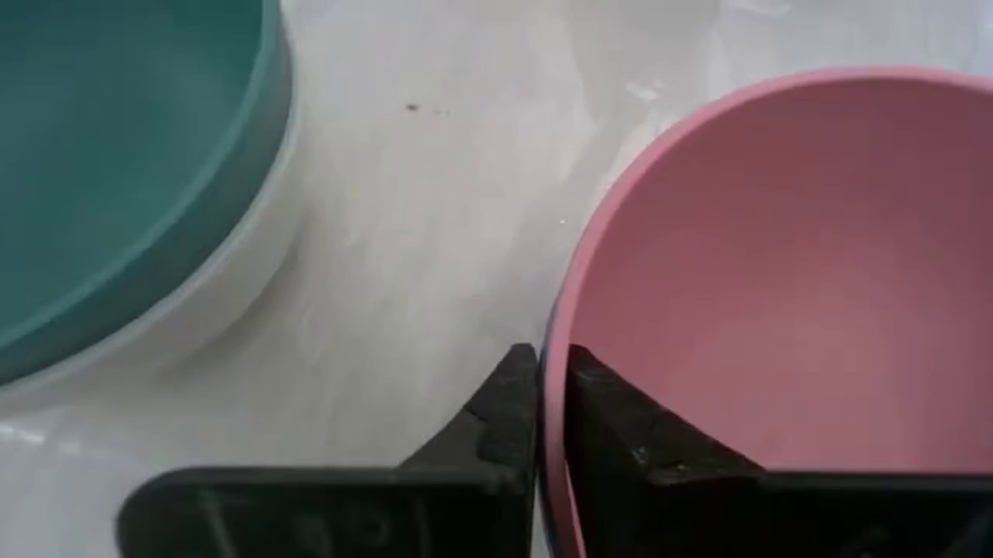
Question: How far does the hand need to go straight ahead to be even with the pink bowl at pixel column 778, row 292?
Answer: 3.8 centimeters or so.

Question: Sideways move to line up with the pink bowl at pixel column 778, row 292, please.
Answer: Probably 6.9 centimeters right.

